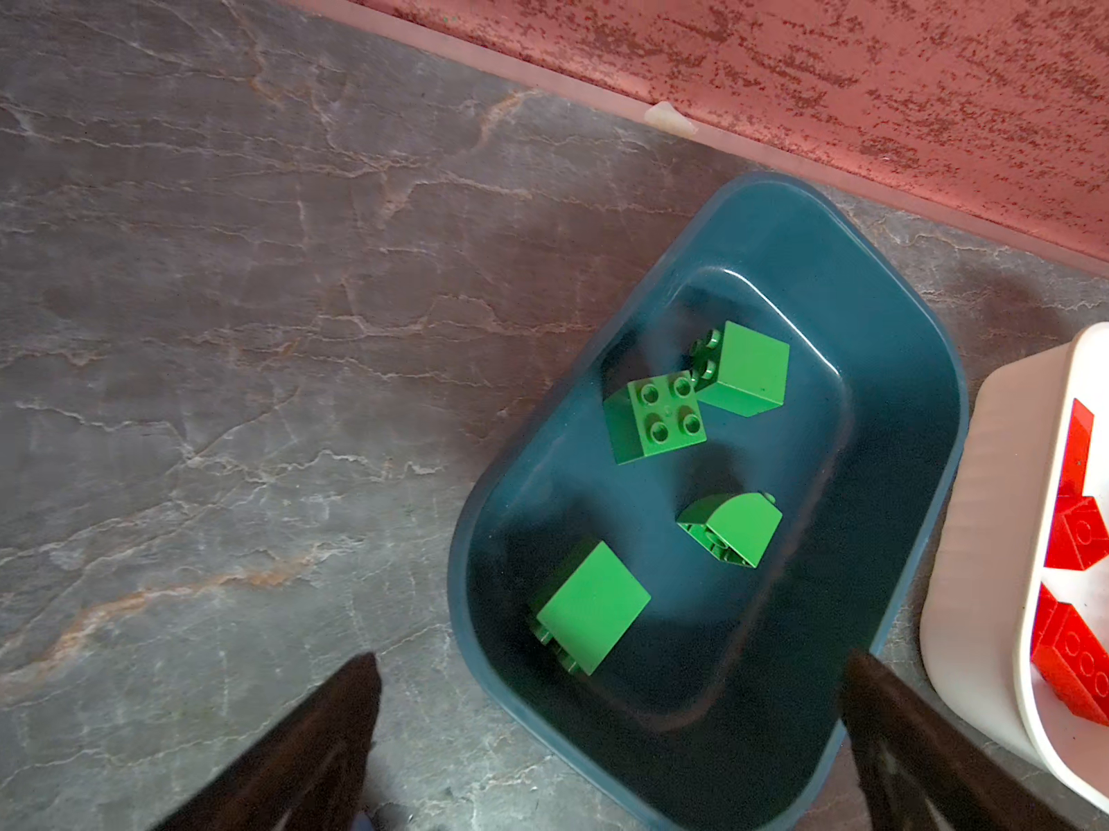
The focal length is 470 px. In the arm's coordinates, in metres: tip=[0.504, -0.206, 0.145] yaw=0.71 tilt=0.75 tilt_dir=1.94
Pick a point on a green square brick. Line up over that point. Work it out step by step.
Green square brick: at (597, 601)
Going straight down, the gripper lands at: (528, 606)
Gap right in the picture ≈ 0.027 m
Gap up in the picture ≈ 0.002 m
Picture right, in the arm's axes = (cos(yaw), sin(yaw)) = (cos(0.71), sin(0.71)) = (0.758, 0.652)
Picture up, in the arm's axes = (-sin(yaw), cos(yaw)) = (-0.652, 0.758)
Move = gap right × picture right + gap up × picture up = 0.027 × (0.758, 0.652) + 0.002 × (-0.652, 0.758) = (0.019, 0.019) m
New position = tip + move = (0.504, -0.206) + (0.019, 0.019) = (0.523, -0.187) m
Distance to move = √(0.019² + 0.019²) = 0.027 m
Lined up before moving (within 0.02 m)? 0.027 ≥ 0.02, so no
